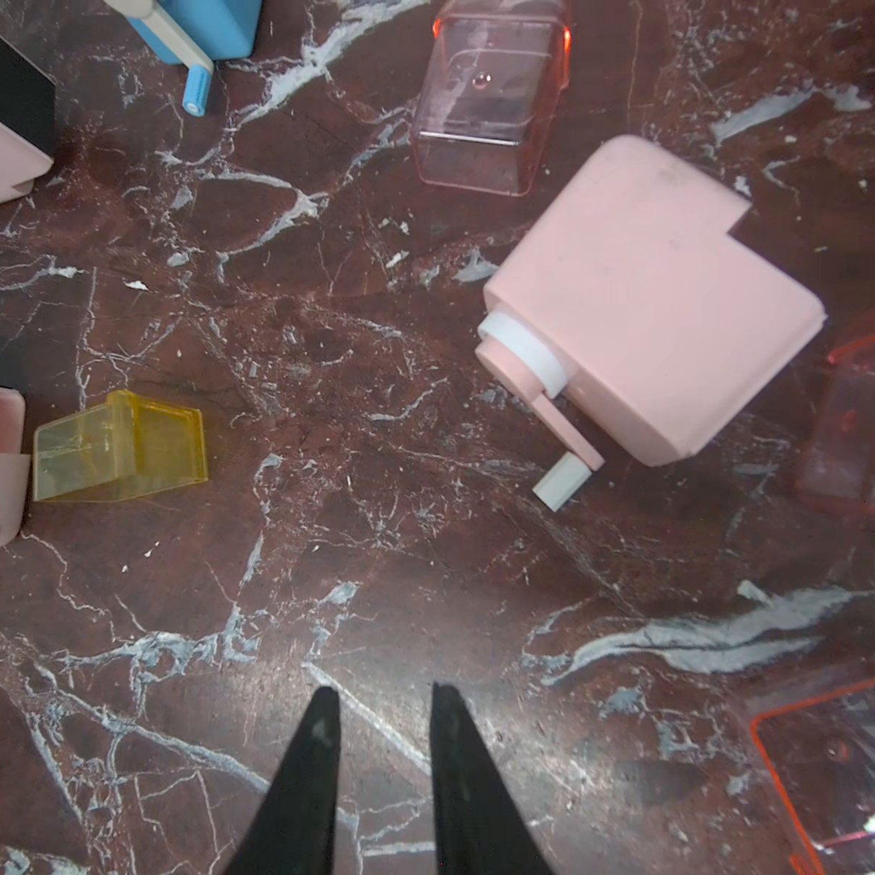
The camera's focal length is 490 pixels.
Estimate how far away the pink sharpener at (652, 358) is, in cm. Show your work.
Physical size ≈ 7.5 cm
Endpoints: (528, 234), (721, 427)
Size in pixels = sqrt((721 - 528)^2 + (427 - 234)^2) = 273 px
Depth = focal length * physical size / size in pixels = 490 * 7.5 / 273 = 13.5 cm
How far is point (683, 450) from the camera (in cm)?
13.4
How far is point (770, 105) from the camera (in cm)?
18.6
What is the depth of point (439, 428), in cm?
20.7
